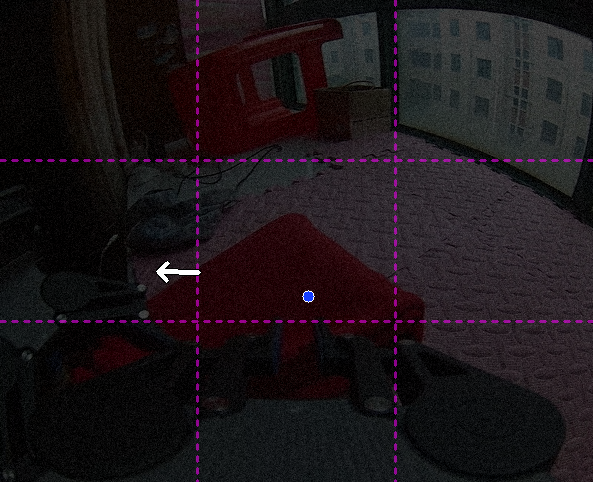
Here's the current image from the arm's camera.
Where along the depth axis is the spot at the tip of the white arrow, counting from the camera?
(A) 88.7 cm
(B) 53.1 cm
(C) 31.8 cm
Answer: C
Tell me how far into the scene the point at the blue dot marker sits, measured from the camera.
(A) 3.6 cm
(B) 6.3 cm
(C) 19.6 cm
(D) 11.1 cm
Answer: C
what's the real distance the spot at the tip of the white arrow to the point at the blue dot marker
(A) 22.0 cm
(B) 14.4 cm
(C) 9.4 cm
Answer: A
